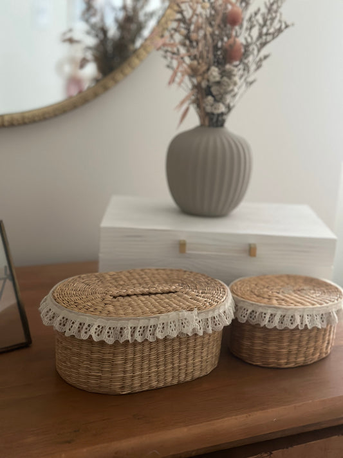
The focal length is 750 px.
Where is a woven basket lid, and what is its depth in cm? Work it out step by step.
Location: (138, 305)
Endpoints: (40, 307), (233, 303)
Apparent span = √((233 - 40)² + (307 - 303)²) = 193 px
Physical span ≈ 24.6 cm
Depth = focal length · physical span / apparent span = 750 · 24.6 / 193 = 95.6 cm
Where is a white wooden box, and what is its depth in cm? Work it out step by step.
Location: (215, 240)
Endpoints: (101, 234), (334, 246)
Apparent span = √((334 - 101)² + (246 - 234)²) = 233 px
Physical span ≈ 35.9 cm
Depth = focal length · physical span / apparent span = 750 · 35.9 / 233 = 115.6 cm
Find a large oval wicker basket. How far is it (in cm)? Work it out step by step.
Location: (136, 327)
Endpoints: (57, 335), (231, 319)
Apparent span = √((231 - 57)² + (335 - 319)²) = 175 px
Physical span ≈ 21.9 cm
Depth = focal length · physical span / apparent span = 750 · 21.9 / 175 = 93.9 cm
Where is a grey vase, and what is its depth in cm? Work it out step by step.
Location: (208, 171)
Endpoints: (203, 216), (213, 127)
Apparent span = √((213 - 203)² + (216 - 127)²) = 90 px
Physical span ≈ 14.2 cm
Depth = focal length · physical span / apparent span = 750 · 14.2 / 90 = 118.3 cm
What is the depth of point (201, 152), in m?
1.188
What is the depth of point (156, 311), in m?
0.934
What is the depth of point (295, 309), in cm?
99.6
